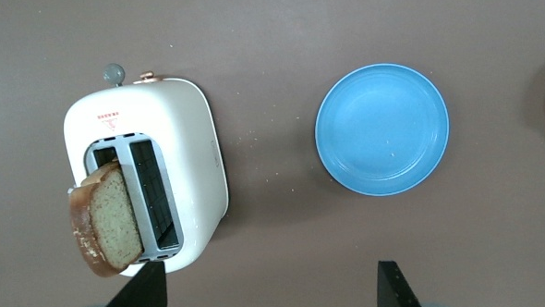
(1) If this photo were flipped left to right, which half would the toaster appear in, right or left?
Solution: right
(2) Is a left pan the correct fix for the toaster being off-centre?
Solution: yes
